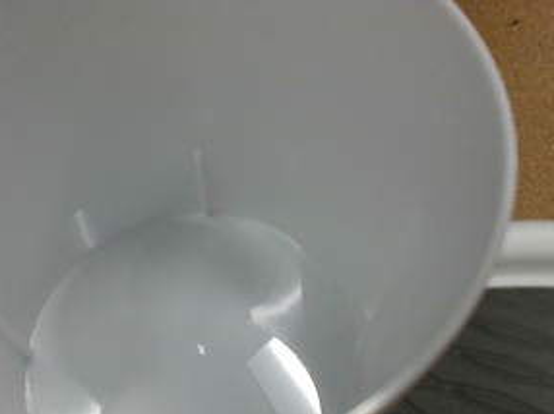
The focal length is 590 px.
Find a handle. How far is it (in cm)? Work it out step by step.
Location: (525, 248)
Endpoints: (520, 221), (520, 287)
Apparent size = 287 − 221 = 66 px
Real size ≈ 1.8 cm
Depth = focal length × real size / apparent size = 590 × 1.8 / 66 = 16.1 cm
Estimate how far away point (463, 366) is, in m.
0.159
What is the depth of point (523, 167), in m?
0.412
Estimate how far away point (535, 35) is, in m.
0.487
